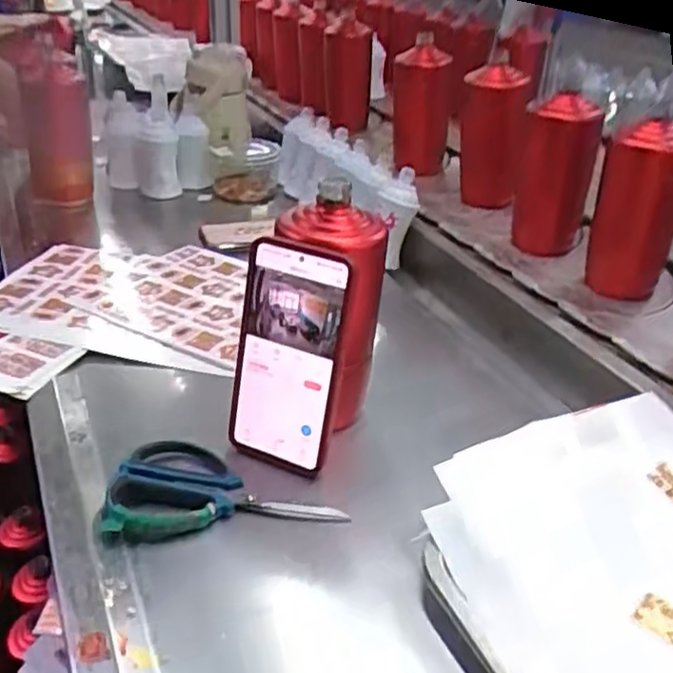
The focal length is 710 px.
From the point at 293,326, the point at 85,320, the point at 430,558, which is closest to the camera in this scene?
the point at 430,558

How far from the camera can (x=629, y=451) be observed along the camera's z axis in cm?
53.5

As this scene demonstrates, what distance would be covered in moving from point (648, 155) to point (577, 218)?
7.00 inches

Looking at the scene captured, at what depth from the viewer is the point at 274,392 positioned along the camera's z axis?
53.0cm

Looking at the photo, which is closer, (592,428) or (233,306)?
(592,428)

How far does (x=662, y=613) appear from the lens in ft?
1.429

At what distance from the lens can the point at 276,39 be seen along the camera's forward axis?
5.130 ft

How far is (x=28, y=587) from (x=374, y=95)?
44.79 inches

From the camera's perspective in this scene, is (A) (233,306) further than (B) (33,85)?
No

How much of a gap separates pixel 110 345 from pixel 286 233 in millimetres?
246

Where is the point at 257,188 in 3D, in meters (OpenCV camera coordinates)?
(-0.126, -0.236, 1.134)

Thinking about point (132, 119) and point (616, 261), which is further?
point (132, 119)

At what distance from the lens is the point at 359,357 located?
0.545 m

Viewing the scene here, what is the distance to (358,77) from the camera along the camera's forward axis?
4.478 feet

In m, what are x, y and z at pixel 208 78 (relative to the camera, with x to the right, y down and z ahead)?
(-0.214, -0.433, 1.199)

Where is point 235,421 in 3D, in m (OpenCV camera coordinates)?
(-0.078, 0.065, 0.549)

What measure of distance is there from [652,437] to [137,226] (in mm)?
761

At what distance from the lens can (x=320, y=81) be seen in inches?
61.26

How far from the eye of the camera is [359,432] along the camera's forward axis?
587mm

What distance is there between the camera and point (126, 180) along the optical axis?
1.169 m

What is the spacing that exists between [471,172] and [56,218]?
0.590m

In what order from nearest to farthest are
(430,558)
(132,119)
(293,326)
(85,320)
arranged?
(430,558)
(293,326)
(85,320)
(132,119)

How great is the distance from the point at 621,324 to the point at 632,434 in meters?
0.217
